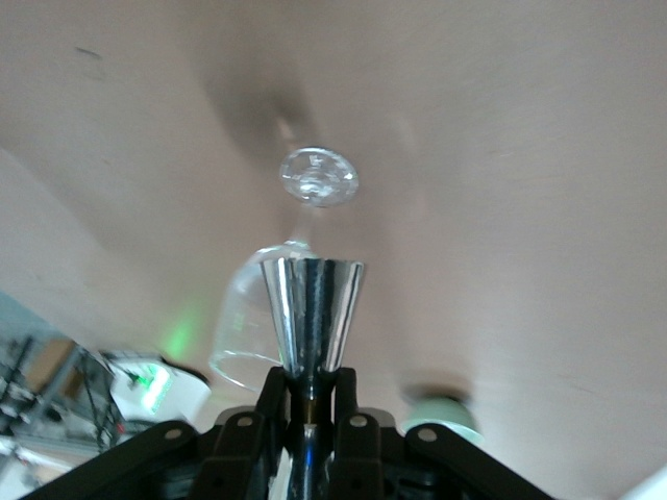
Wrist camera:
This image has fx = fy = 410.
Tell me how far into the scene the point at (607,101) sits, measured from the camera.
Approximately 0.278 metres.
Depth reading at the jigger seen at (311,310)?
Approximately 0.139 metres.
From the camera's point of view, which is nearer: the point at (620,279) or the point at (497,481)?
The point at (497,481).
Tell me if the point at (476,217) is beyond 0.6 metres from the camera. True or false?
False.
